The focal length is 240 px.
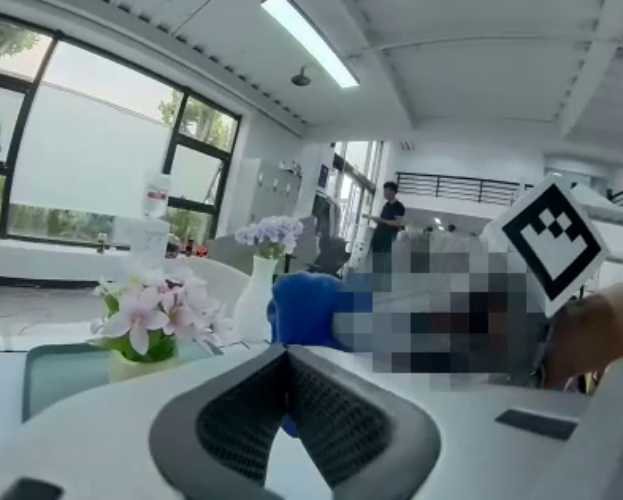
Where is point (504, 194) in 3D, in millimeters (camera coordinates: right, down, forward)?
(6033, -1587, 6346)

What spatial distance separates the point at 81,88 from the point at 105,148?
74.9cm

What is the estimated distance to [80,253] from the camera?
5.831ft

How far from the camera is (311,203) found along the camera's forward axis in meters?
4.408

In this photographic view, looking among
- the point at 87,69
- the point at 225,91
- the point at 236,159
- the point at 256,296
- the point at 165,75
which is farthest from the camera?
the point at 236,159

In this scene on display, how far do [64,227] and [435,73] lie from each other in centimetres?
432.7

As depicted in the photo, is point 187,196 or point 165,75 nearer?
point 165,75

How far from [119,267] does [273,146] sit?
9.183ft

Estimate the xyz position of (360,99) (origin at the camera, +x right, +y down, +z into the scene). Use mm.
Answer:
(699, -1999, 2843)

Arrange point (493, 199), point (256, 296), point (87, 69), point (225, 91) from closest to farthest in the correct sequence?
point (256, 296), point (87, 69), point (225, 91), point (493, 199)

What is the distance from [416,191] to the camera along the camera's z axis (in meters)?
7.804

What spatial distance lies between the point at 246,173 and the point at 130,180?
4.866 ft

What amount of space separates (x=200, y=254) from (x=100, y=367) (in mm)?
2926

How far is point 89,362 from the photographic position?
28.3 cm

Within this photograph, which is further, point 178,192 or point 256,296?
point 178,192

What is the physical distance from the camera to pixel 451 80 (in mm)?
2044

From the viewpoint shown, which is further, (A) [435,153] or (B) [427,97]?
(A) [435,153]

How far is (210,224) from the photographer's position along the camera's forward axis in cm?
340.0

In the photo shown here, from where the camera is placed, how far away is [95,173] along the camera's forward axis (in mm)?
1956

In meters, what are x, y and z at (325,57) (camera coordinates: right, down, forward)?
(0.159, -1.622, 1.680)

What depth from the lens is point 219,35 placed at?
1855 millimetres

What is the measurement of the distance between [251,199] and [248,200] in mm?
57

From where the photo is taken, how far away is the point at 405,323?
14.8 cm
